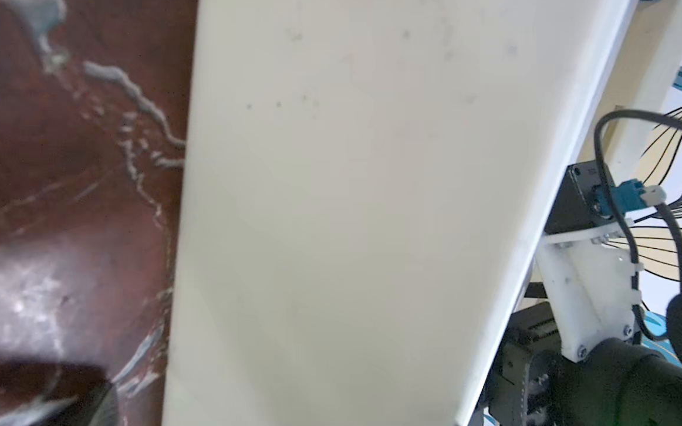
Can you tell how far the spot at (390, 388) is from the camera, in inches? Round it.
3 in
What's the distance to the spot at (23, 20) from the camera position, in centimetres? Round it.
5 cm
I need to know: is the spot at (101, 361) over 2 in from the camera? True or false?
true
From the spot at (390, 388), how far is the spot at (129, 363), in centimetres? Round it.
6 cm
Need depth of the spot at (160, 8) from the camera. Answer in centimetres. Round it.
7 cm
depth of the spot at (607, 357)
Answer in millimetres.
238 mm
